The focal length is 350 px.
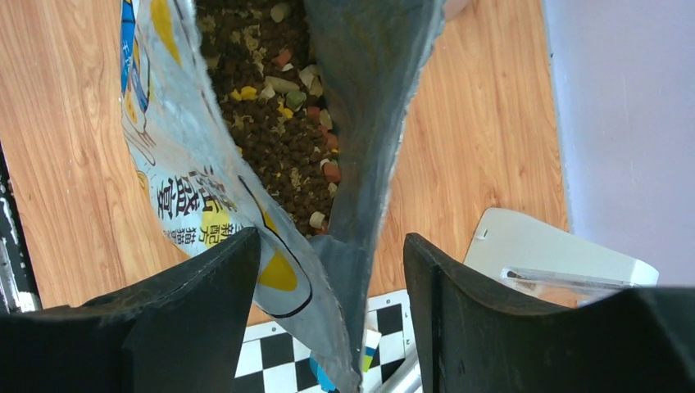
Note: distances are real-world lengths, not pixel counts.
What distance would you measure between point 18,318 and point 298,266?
0.091 m

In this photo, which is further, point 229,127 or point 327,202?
point 327,202

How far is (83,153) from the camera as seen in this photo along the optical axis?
0.333 m

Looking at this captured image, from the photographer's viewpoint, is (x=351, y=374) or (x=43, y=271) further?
(x=43, y=271)

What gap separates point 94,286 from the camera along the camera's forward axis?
338 millimetres

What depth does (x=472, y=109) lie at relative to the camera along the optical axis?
50.7 centimetres

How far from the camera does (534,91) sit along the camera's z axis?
55.3 centimetres

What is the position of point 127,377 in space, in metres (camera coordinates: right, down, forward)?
(-0.038, 0.032, 0.061)

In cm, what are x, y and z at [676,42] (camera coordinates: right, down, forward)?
(41.7, -19.1, 43.8)

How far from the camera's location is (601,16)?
0.505m

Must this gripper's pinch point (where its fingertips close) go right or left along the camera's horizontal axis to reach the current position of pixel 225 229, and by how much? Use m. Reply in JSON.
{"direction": "left", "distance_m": 0.050}

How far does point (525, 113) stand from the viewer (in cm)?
54.6

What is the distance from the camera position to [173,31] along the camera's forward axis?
11.5 cm

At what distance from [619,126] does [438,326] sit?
0.583 m

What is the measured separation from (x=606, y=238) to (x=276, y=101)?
573 mm

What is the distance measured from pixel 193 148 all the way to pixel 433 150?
0.389m

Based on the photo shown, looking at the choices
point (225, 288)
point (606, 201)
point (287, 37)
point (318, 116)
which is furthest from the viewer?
point (606, 201)

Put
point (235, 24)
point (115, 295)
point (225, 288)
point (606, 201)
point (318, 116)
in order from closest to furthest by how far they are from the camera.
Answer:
point (115, 295) → point (225, 288) → point (235, 24) → point (318, 116) → point (606, 201)

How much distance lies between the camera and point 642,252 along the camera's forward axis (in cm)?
51.6

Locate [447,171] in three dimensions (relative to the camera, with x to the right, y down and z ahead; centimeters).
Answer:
(14.4, -3.2, 49.1)

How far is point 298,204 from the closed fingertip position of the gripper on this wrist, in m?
0.138

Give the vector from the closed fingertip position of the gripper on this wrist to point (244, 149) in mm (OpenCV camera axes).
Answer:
(-67, -51, 108)

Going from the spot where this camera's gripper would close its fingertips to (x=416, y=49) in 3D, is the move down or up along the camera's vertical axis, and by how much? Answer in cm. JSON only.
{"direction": "up", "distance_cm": 7.0}

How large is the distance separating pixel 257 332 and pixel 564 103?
58.0 centimetres

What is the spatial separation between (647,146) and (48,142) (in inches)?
28.21

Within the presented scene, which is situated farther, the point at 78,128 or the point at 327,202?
the point at 78,128

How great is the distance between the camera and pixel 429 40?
0.123 meters
